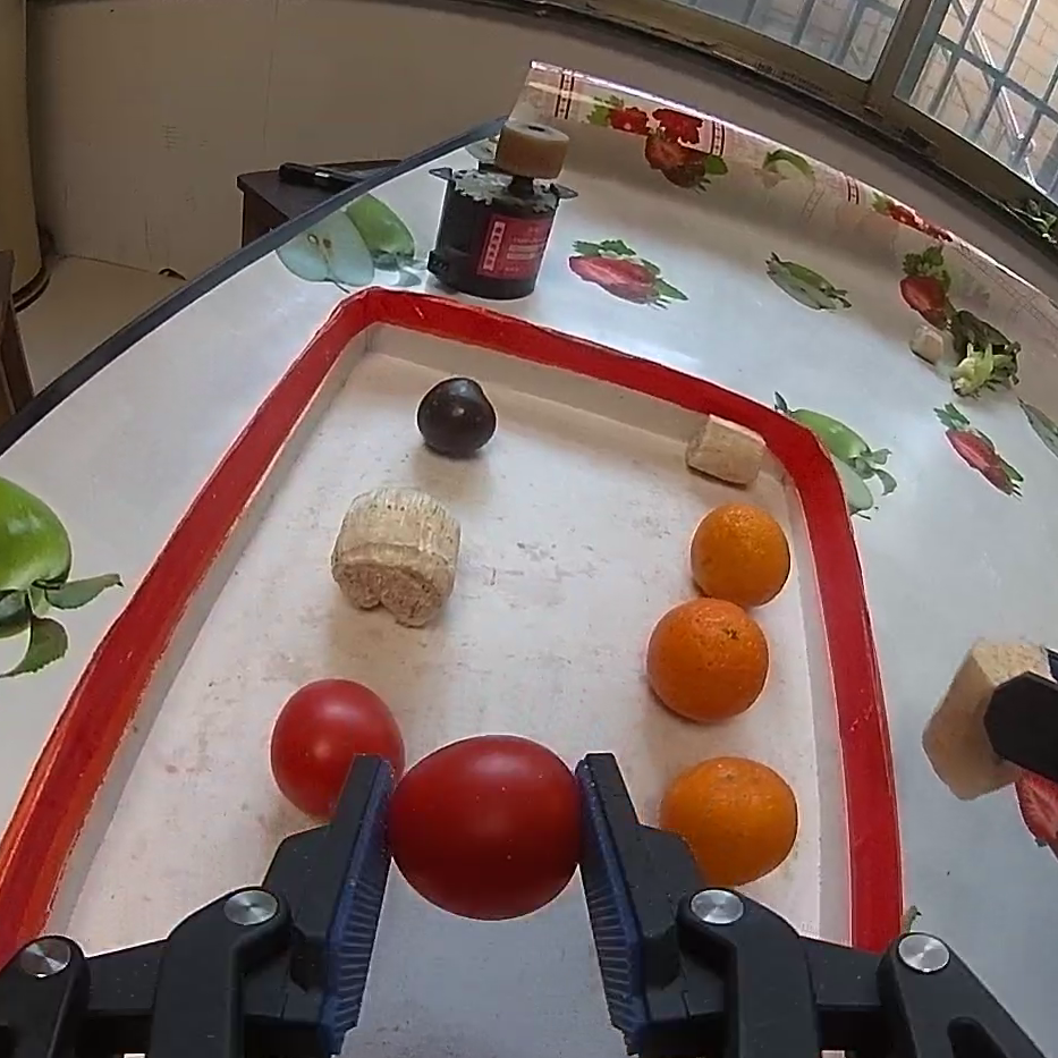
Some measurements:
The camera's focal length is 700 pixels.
**Would it be accurate to say the dark plum is farther from the camera than the red tomato at <485, 827>?**
yes

**In image coordinates where y increases downward, which object has the smaller y value: the red tomato at <485, 827> or the black cylindrical motor?**
the black cylindrical motor

